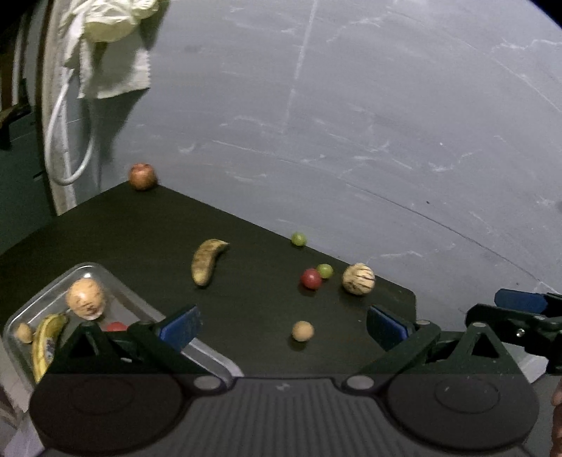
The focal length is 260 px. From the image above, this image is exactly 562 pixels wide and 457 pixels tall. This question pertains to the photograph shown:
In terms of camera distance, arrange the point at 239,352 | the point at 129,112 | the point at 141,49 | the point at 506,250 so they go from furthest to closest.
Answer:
the point at 129,112 > the point at 141,49 > the point at 506,250 > the point at 239,352

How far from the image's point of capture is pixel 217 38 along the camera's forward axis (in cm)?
35.0

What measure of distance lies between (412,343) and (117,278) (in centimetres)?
38.8

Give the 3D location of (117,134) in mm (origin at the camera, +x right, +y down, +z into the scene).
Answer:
(-450, -291, 545)

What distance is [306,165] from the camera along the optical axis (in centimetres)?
42.8

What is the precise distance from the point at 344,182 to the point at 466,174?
20.9cm

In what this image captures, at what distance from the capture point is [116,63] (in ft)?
1.227

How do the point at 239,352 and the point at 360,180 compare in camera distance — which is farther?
the point at 360,180

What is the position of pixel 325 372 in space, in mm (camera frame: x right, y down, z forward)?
(50, 161, 297)

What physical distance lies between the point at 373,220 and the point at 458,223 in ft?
0.511

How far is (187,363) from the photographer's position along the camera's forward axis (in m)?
0.071

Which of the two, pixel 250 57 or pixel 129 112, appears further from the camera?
pixel 129 112

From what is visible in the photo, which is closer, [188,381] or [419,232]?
[188,381]

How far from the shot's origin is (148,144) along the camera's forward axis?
1.718 feet

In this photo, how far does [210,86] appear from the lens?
0.406 m

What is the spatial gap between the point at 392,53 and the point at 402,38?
0.107 feet

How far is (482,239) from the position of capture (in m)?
0.365

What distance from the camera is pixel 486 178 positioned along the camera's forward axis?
317 mm

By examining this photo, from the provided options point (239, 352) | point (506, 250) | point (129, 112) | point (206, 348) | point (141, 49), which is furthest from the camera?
point (129, 112)

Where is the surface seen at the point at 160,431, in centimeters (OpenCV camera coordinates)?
(-2.5, 3.8, 3.8)

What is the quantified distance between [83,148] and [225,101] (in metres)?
0.525

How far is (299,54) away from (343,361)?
0.458m

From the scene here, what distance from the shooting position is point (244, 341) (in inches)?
12.18
